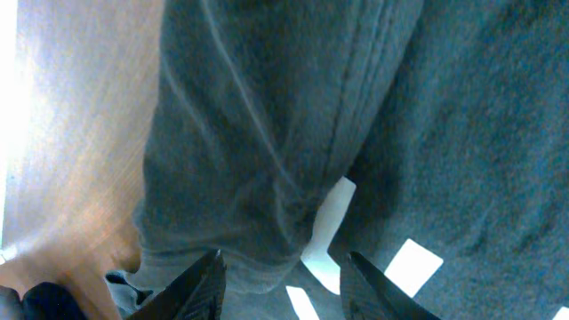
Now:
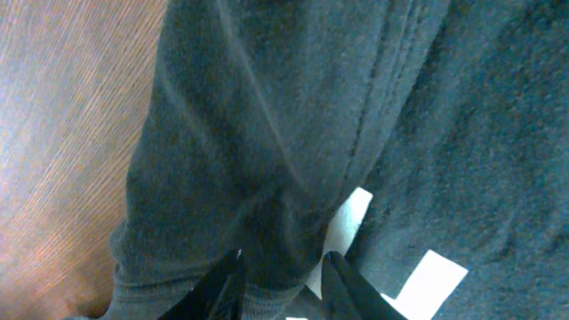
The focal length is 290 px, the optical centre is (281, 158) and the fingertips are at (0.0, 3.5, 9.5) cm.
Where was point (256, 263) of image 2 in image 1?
[254, 239]
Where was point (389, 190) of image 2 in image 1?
[371, 182]
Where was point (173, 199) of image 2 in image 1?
[181, 181]
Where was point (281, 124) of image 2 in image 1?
[262, 122]
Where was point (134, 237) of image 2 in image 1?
[150, 213]
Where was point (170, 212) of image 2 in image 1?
[179, 192]
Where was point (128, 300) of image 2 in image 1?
[151, 263]
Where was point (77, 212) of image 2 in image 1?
[111, 184]
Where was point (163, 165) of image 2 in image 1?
[171, 150]
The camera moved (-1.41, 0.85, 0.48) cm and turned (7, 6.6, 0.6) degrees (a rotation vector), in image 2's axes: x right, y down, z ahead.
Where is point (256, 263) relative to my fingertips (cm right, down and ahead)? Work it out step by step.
Same point in image 1: (254, 239)
Lens distortion: small
With the camera's turn undone = (254, 239) rotated by (-7, -6.6, -0.6) degrees = (219, 281)
Disparity in x = 219 - 256 = -37 px
Pixels from centre = 219 - 281 = -62 px
Depth = (focal length · move right - pixels from centre · move ahead) / disparity = (290 · (-1.41) - (-62) · 0.48) / (-37) = (-408.9 - (-29.76)) / (-37) = -379.14 / (-37) = 10.2 cm
Right of the camera = (x - centre x) · depth / focal length = (256 - 281) · 10.2 / 290 = -0.9 cm
Down from the camera = (y - centre y) · depth / focal length = (263 - 158) · 10.2 / 290 = 3.7 cm
From the fingertips = (right, down, depth) - fingertips = (-0.9, 3.7, 10.2) - (0.0, 3.5, 9.5) = (-0.9, 0.2, 0.7) cm
Between the fingers? maybe
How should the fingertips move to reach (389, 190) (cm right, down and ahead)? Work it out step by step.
Same point in image 1: (371, 182)
Lens distortion: small
With the camera's turn undone = (371, 182) rotated by (-7, -6.6, -0.6) degrees = (337, 216)
Disparity in x = 337 - 389 = -52 px
Pixels from centre = 337 - 281 = 56 px
Depth = (focal length · move right - pixels from centre · move ahead) / disparity = (290 · (-1.41) - 56 · 0.48) / (-52) = (-408.9 - 26.88) / (-52) = -435.78 / (-52) = 8.4 cm
Right of the camera = (x - centre x) · depth / focal length = (389 - 281) · 8.4 / 290 = 3.1 cm
Down from the camera = (y - centre y) · depth / focal length = (190 - 158) · 8.4 / 290 = 0.9 cm
From the fingertips = (right, down, depth) - fingertips = (3.1, 0.9, 8.4) - (0.0, 3.5, 9.5) = (3.1, -2.6, -1.1) cm
Between the fingers? no
